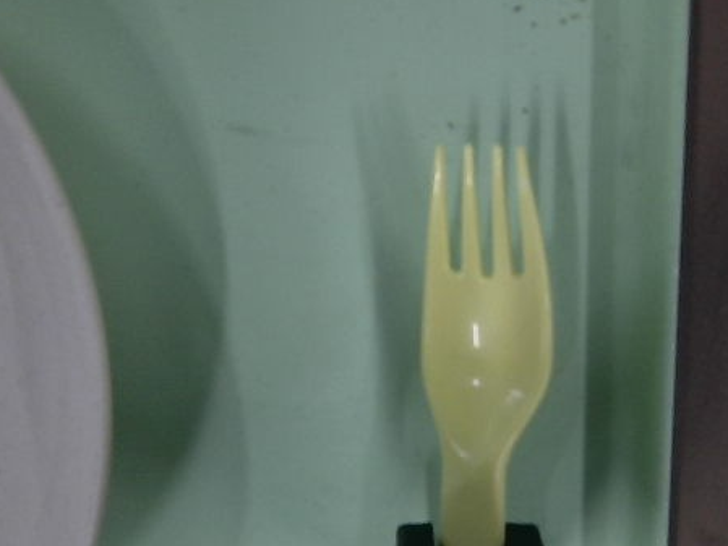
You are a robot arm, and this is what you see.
what depth is the spot at column 169, row 161 at
(in centimeters) Digits only.
15.5
From this vantage point, how far off is the spot at column 727, row 491 in centimeters? Digits only.
15.8
What distance separates the spot at column 412, row 102 from the spot at column 676, row 470 in centimeters? Digits only.
9.7
Give the 3D distance separating the spot at column 169, row 161 and the spot at column 308, row 242. (in centimeters) Digits only.
3.2
how far between the spot at column 625, row 347 and the spot at column 222, row 435
(in centimeters) Digits only.
8.7
Give me the range from the camera to the spot at column 625, row 347. (in centimeters) Digits only.
15.3
